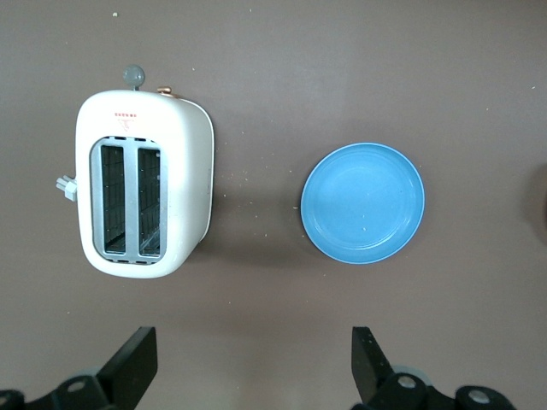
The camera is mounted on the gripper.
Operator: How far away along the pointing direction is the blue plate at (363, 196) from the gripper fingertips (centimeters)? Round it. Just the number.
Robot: 38
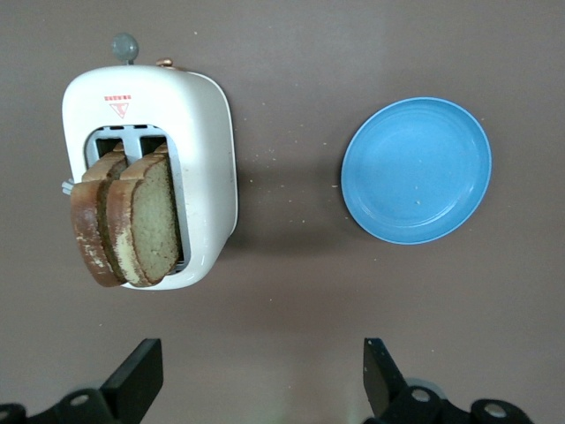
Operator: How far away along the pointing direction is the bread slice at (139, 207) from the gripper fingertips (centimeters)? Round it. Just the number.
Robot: 11
